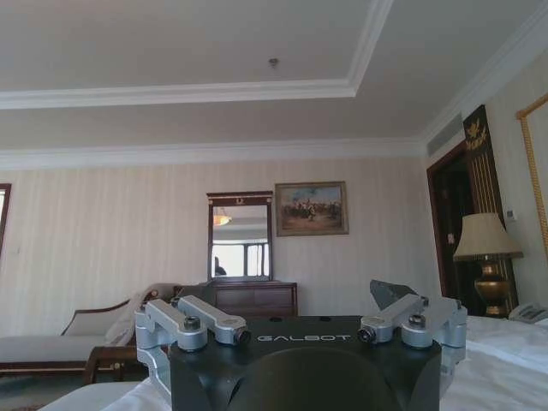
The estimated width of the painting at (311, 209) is 0.8m.
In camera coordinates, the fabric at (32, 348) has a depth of 2.9m.
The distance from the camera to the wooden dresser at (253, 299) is 3.2m.
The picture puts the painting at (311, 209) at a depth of 3.8m.
